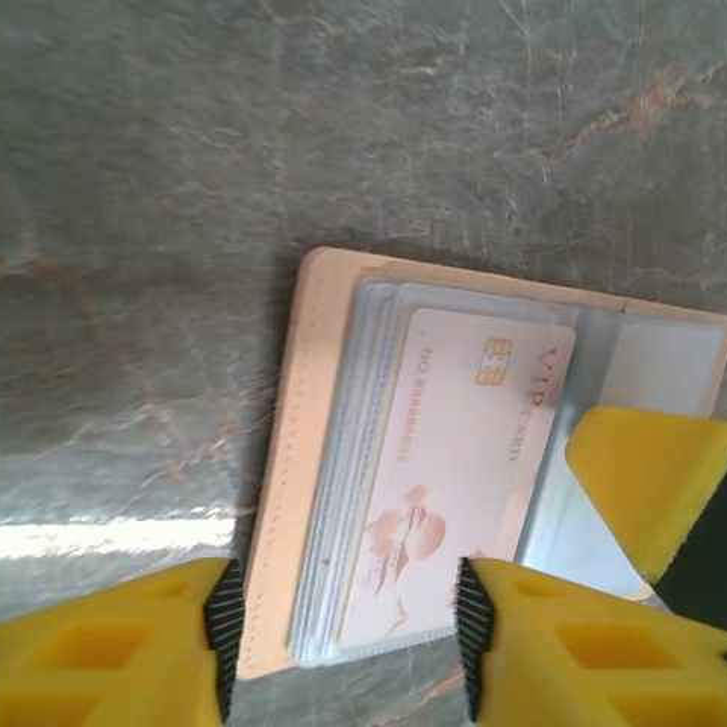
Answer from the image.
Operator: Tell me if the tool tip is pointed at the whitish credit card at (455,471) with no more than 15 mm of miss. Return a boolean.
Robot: false
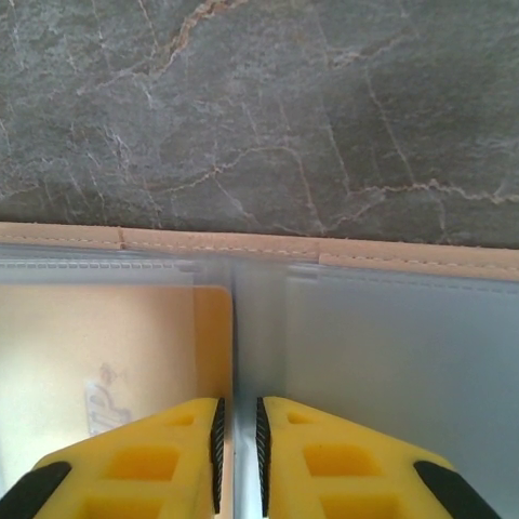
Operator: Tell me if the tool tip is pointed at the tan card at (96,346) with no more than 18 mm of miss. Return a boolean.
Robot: false
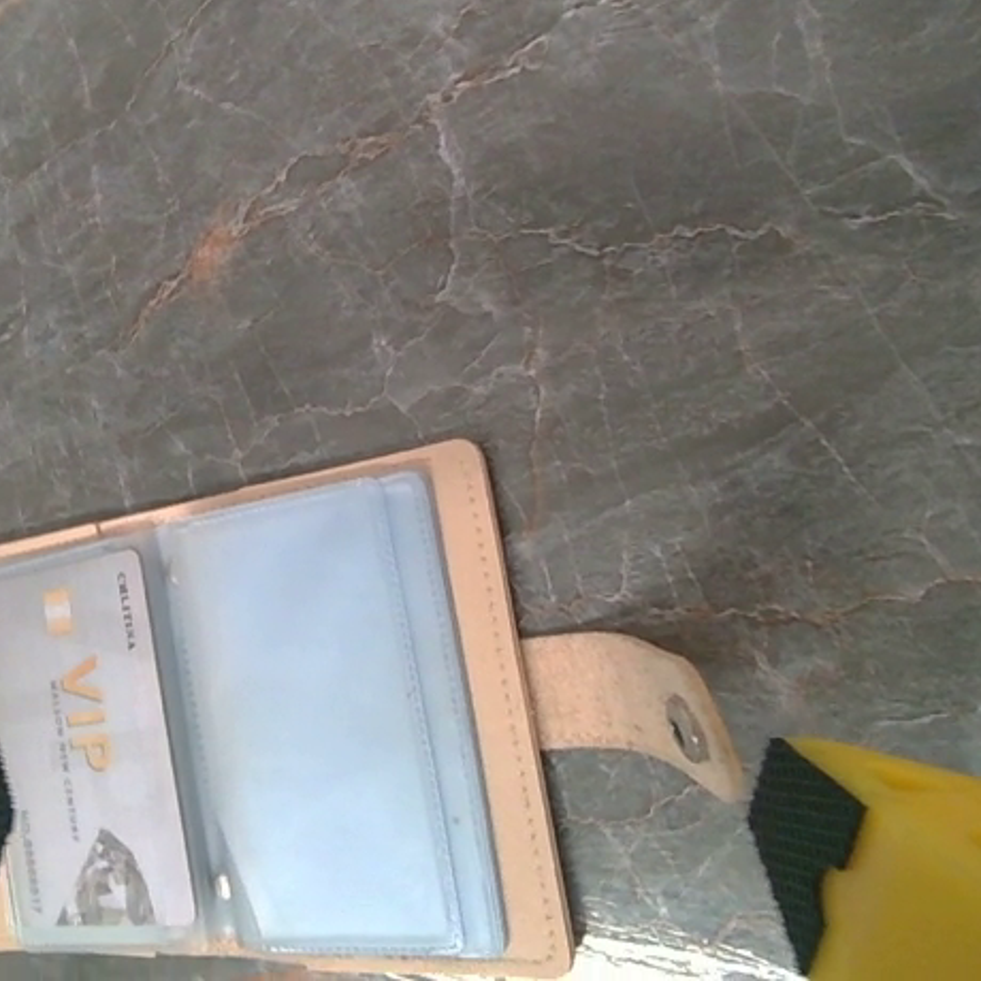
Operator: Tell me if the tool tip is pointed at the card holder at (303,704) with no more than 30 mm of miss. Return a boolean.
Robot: false
